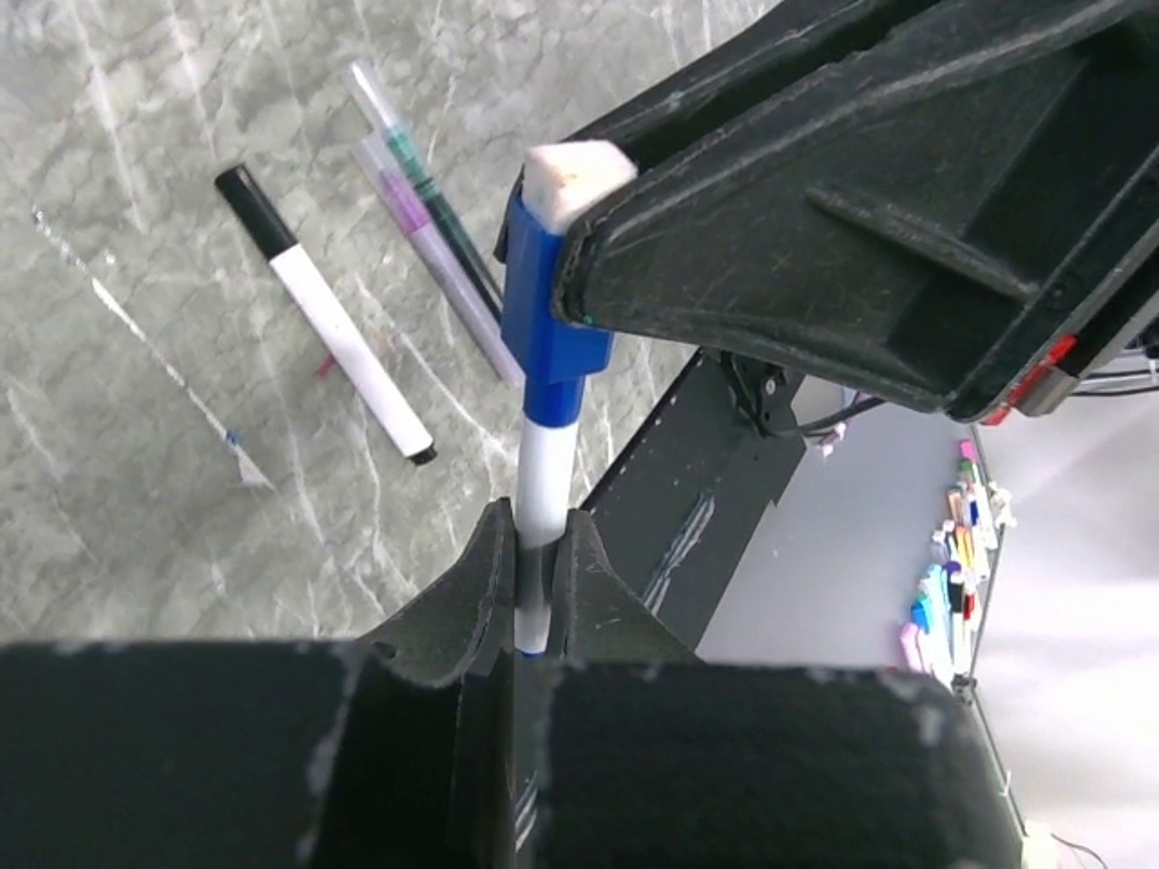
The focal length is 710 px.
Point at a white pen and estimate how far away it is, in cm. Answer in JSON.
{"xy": [292, 263], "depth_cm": 24.3}
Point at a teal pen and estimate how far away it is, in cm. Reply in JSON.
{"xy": [364, 85], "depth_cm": 27.6}
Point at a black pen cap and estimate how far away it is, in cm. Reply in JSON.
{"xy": [236, 181], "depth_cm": 23.4}
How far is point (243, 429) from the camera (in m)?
0.236
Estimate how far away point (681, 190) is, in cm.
8.5
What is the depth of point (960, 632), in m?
0.718
